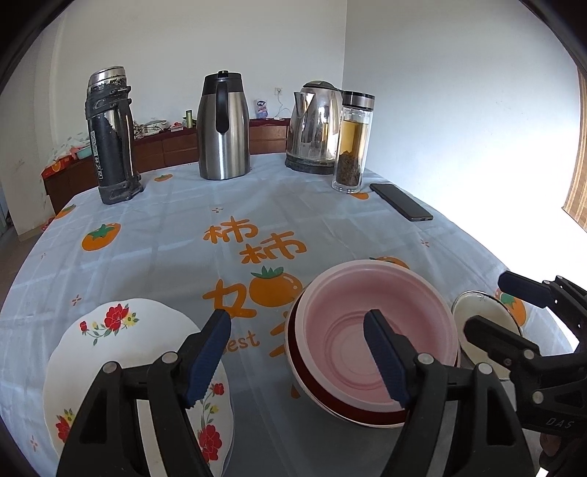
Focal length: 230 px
> Which is nearer to the camera, would you say: pixel (439,168) or pixel (462,274)?
pixel (462,274)
> Which is nearer to the camera, would you say: pixel (474,334) or pixel (401,139)?
pixel (474,334)
> Which is nearer to the camera, would you say: pixel (418,287) or pixel (479,212)?
pixel (418,287)
> Find the distance between pixel (445,155) and the camera. Use inches. Number only.
49.8
